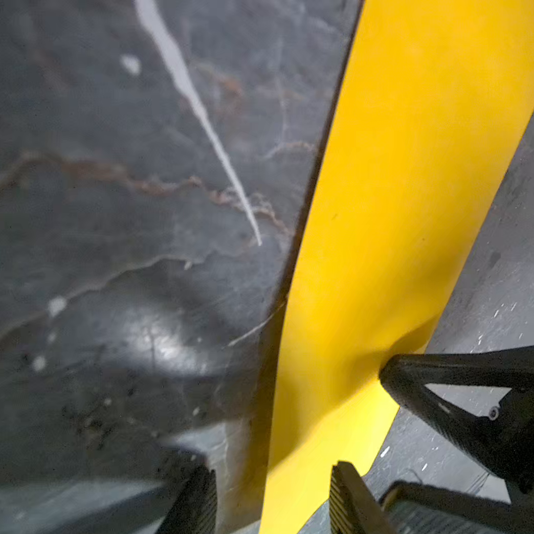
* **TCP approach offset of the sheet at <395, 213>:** 3.7 centimeters
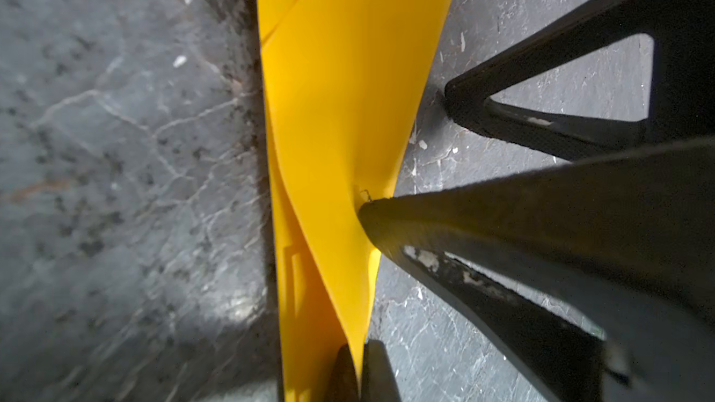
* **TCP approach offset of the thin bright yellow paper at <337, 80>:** 3.1 centimeters
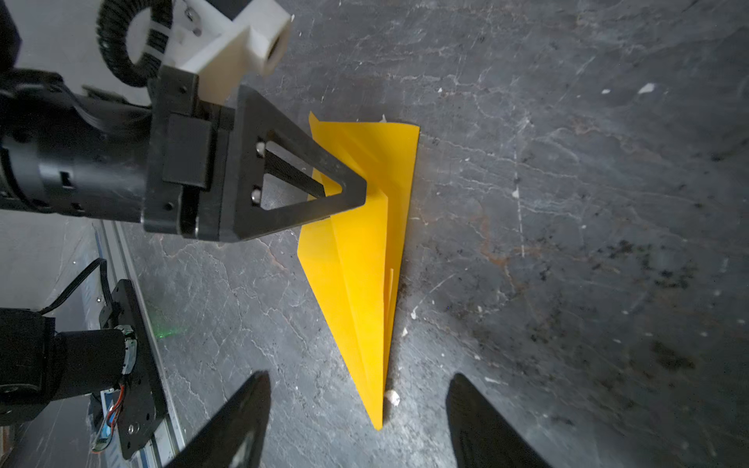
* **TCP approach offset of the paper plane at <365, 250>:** 10.4 centimeters
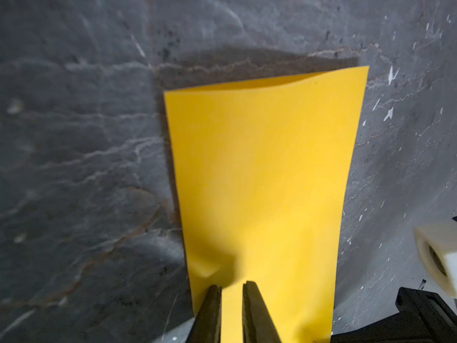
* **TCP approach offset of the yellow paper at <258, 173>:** 1.6 centimeters
